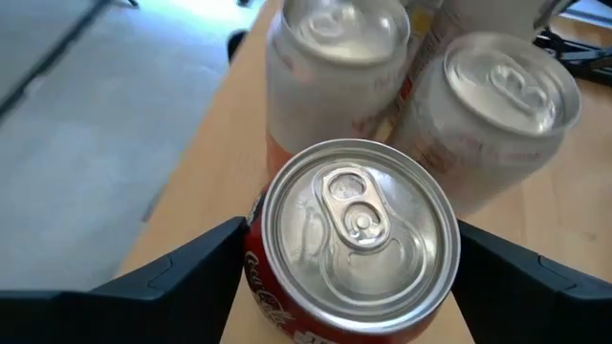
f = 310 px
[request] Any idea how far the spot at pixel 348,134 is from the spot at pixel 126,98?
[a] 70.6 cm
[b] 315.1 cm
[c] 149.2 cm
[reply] c
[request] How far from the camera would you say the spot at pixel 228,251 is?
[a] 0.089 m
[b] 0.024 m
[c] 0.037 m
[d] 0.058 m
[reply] a
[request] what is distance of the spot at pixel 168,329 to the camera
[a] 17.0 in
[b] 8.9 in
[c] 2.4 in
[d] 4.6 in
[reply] c
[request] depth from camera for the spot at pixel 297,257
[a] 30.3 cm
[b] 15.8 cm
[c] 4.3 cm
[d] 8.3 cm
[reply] d
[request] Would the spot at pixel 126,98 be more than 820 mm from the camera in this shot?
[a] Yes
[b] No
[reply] a
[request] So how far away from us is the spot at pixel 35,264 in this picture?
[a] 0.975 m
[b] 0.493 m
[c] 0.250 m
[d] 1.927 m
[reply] a
